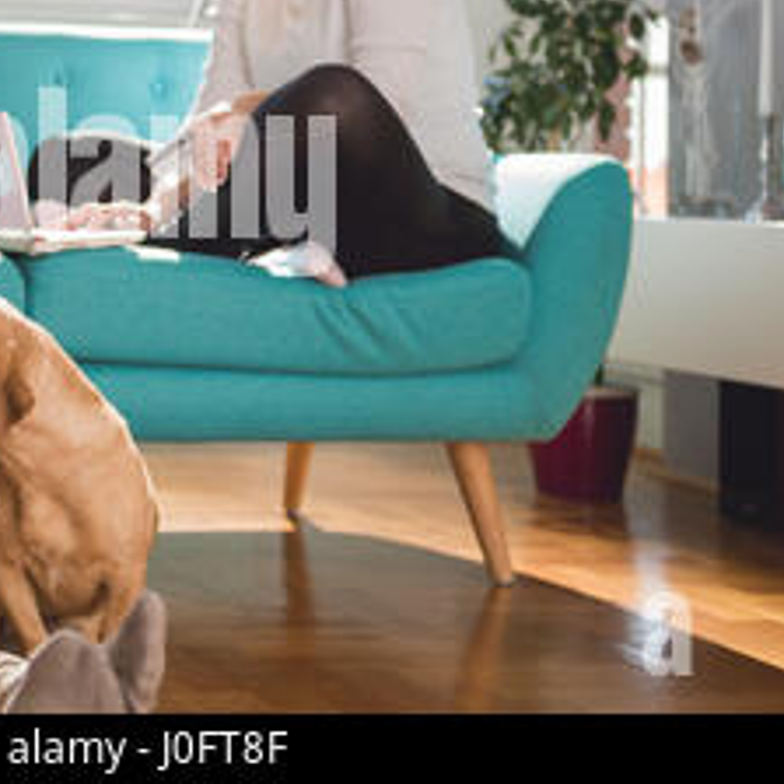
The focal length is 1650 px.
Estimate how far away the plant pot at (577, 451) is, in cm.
311.3
